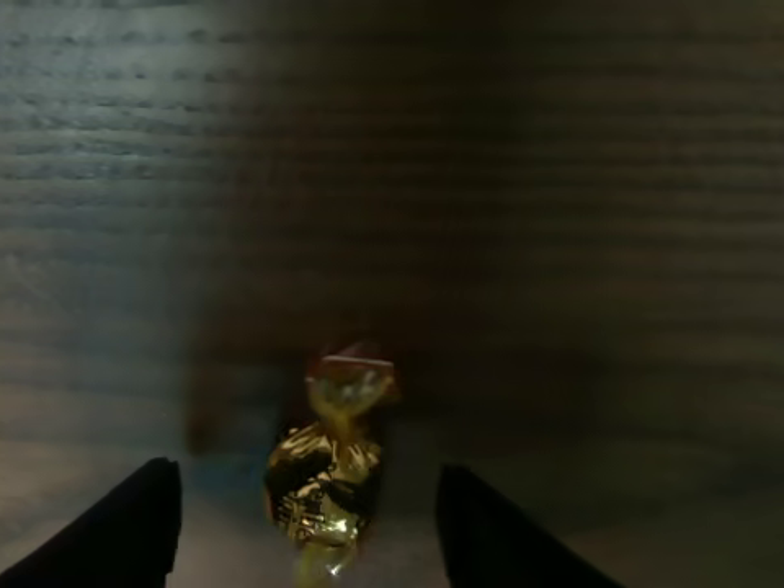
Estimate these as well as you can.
In this image, the depth of the gold-wrapped candy @ 324,463 is roughly 9 cm.
